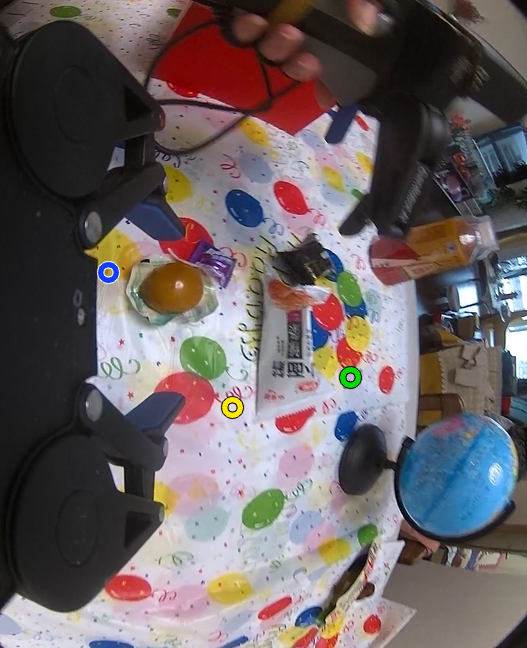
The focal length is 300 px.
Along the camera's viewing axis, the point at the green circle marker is 34.3 cm out.
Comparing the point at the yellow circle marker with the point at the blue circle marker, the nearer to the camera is the point at the blue circle marker.
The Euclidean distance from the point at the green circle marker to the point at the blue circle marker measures 28.4 cm.
